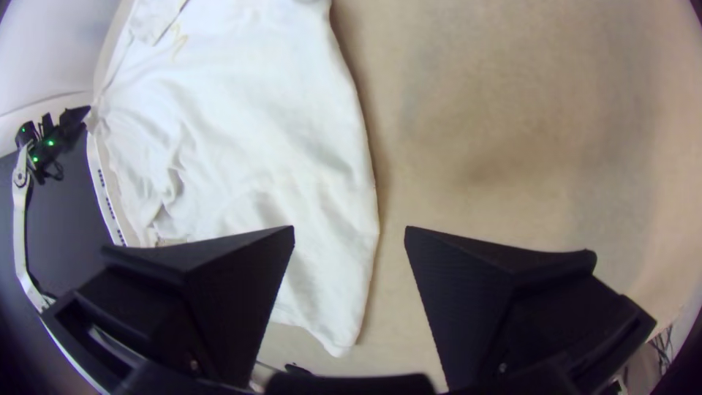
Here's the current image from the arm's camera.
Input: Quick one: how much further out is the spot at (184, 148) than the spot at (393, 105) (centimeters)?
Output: 8.9 centimetres
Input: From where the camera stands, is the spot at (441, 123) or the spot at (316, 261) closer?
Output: The spot at (441, 123)
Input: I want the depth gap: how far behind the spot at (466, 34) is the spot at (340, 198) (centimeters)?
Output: 5.6 centimetres
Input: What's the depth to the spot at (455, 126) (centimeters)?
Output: 12.5 centimetres
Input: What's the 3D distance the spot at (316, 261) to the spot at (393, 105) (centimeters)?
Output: 13.2 centimetres
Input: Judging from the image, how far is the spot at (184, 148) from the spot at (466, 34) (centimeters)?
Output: 26.9 centimetres
